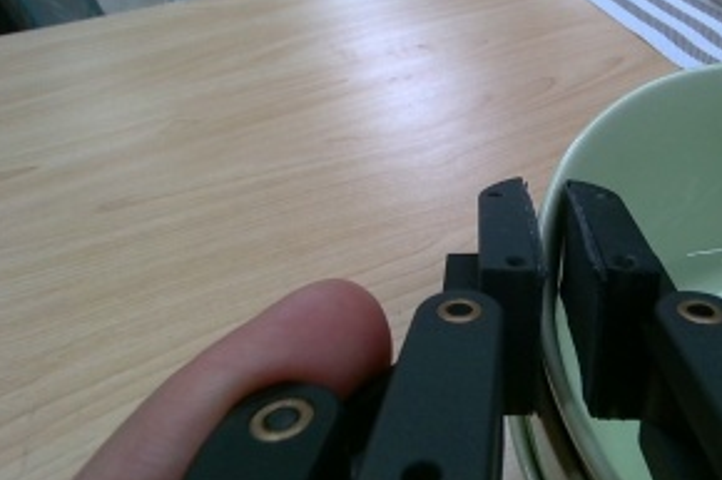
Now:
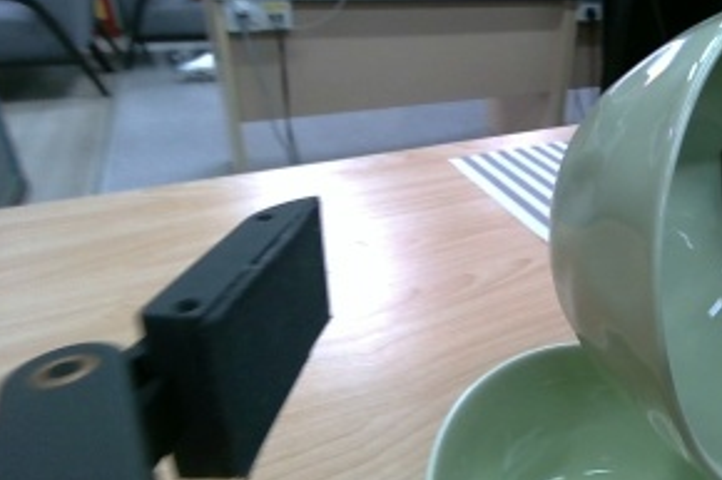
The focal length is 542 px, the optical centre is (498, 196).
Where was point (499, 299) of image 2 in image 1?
[585, 104]
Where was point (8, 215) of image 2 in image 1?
[57, 32]
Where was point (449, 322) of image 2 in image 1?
[527, 130]
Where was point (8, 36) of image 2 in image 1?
out of view
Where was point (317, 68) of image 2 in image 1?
out of view
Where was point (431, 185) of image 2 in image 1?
out of view
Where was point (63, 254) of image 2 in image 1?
[113, 71]
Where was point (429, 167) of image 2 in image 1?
out of view
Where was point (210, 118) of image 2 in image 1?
out of view
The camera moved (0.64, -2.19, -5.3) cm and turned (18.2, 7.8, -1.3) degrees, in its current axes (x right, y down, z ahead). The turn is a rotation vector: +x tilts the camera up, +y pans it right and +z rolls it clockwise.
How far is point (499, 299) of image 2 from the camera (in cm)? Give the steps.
Same point in image 1: (585, 104)
Lens distortion: small
Corrected for the turn = (585, 104) rotated by (-18.2, -7.8, 1.3) degrees = (510, 279)
Disparity in y = 279 - 299 = -20 px
Pixels from centre = 279 - 196 = 83 px
Depth = (focal length * move down - pixels from centre * move ahead) / disparity = (542 * (-2.19) - 83 * (-5.3)) / (-20) = (-1186.98 - (-439.9)) / (-20) = -747.08 / (-20) = 37.4 cm
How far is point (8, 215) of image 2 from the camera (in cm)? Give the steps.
Same point in image 1: (57, 32)
Lens distortion: small
Corrected for the turn = (57, 32) rotated by (-18.2, -7.8, 1.3) degrees = (-51, 188)
Disparity in x = -51 - 8 = -59 px
Pixels from centre = -51 - 498 = -549 px
Depth = (focal length * move right - pixels from centre * move ahead) / disparity = (542 * 0.64 - (-549) * (-5.3)) / (-59) = (346.88 - 2909.7) / (-59) = -2562.82 / (-59) = 43.4 cm
